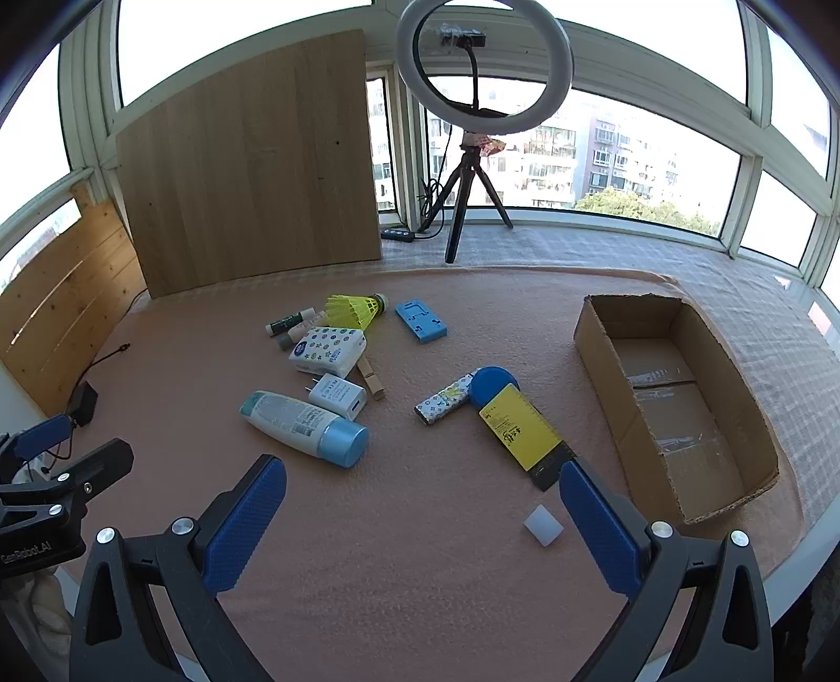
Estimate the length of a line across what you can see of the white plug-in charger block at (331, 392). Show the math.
Real span ≈ 5.4 cm
Opposite edges: (314, 385), (363, 407)
Span in the image = √((363 − 314)² + (407 − 385)²) = 54 px
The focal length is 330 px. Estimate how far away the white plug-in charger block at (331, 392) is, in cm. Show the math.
Depth = focal length × real span / span in the image = 330 × 5.4 / 54 = 33.0 cm
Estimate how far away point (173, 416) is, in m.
0.318
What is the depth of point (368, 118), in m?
0.380
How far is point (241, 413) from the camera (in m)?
0.300
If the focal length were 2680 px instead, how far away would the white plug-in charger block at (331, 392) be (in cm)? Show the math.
Depth = focal length × real span / span in the image = 2680 × 5.4 / 54 = 268.0 cm
